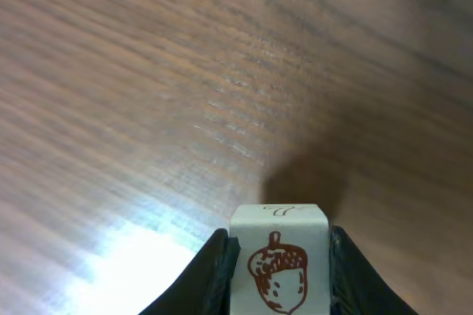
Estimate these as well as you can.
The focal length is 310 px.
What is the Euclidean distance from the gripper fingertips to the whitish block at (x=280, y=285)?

1 centimetre

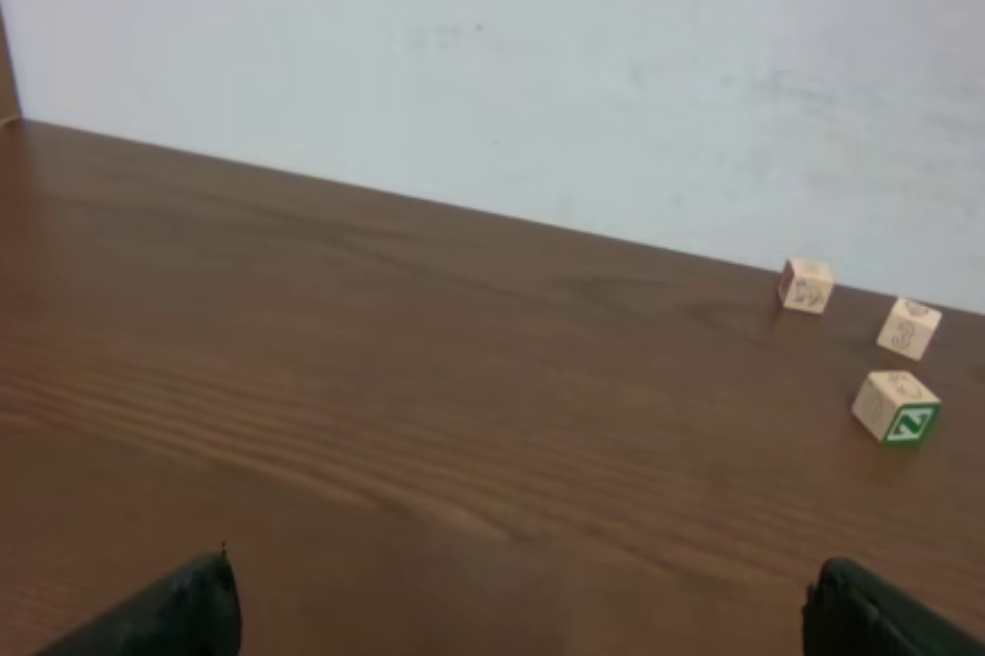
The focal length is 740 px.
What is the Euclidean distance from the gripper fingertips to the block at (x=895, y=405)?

38 centimetres

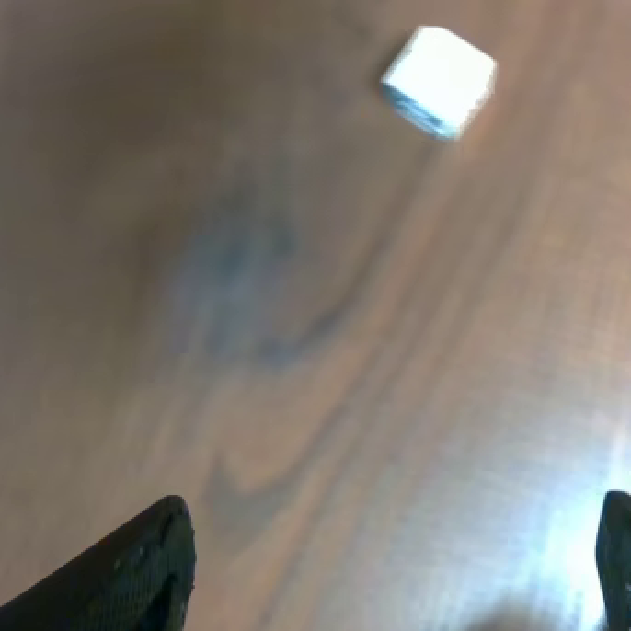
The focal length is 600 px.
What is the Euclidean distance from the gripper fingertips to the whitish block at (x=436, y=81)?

21 centimetres

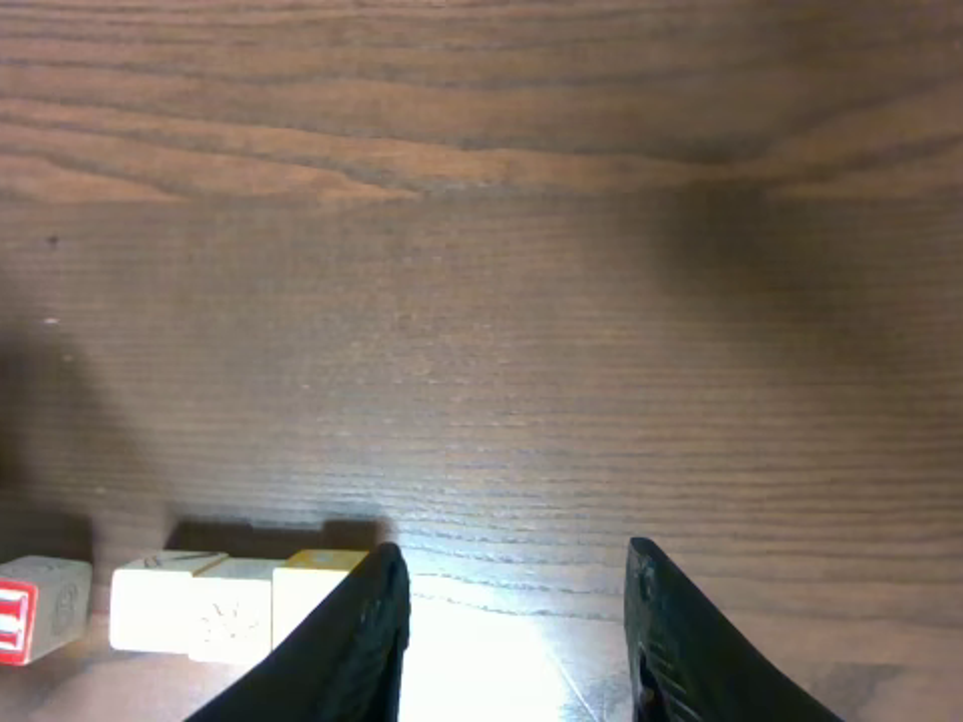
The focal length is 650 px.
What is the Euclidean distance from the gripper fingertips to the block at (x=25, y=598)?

23 centimetres

